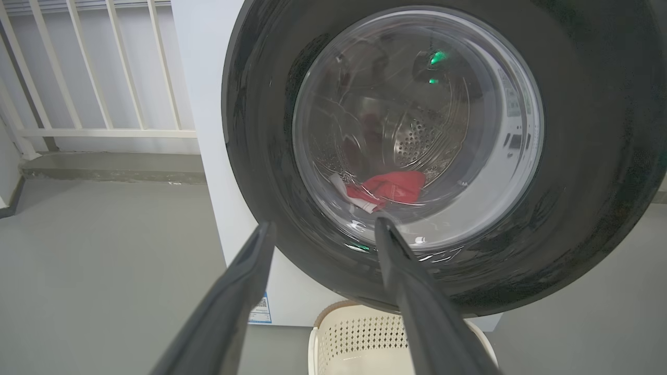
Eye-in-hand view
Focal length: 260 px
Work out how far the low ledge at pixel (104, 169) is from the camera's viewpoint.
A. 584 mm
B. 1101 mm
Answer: B. 1101 mm
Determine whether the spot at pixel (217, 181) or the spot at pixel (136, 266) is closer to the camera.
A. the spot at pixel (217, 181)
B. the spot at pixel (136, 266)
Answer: A. the spot at pixel (217, 181)
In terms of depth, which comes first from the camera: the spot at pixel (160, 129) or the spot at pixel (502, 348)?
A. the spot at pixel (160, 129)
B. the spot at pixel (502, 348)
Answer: B. the spot at pixel (502, 348)
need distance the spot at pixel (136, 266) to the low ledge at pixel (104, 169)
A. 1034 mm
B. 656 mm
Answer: B. 656 mm
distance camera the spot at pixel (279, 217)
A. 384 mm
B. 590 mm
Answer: A. 384 mm
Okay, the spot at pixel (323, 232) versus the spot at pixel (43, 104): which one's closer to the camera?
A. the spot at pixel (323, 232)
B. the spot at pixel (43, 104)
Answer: A. the spot at pixel (323, 232)
